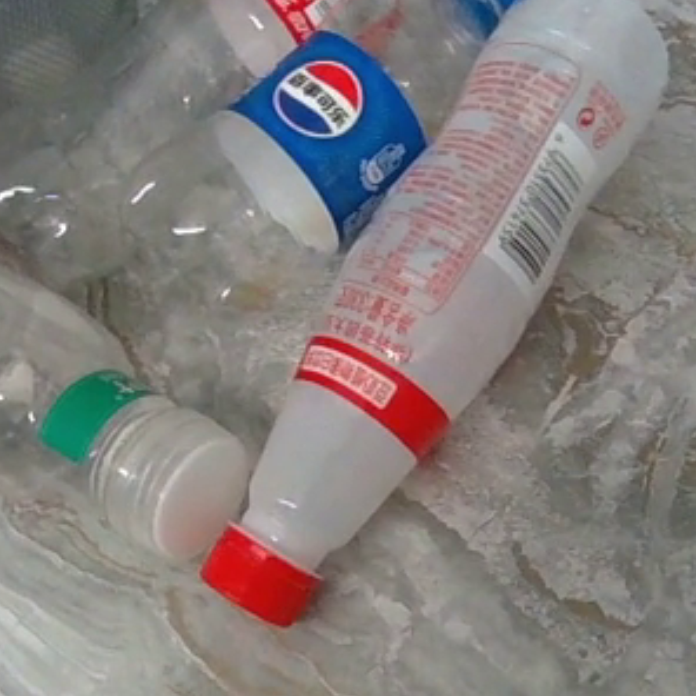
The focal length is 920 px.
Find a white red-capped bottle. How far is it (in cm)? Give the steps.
Pixel: (440, 273)
Opposite edges: (353, 249), (511, 352)
Span in pixels = sqrt((511 - 353)**2 + (352 - 249)**2) = 189 px
Real span ~ 5.4 cm
Depth = focal length * real span / span in pixels = 920 * 5.4 / 189 = 26.3 cm
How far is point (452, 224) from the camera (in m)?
0.248
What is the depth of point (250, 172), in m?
0.278
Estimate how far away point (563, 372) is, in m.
0.281
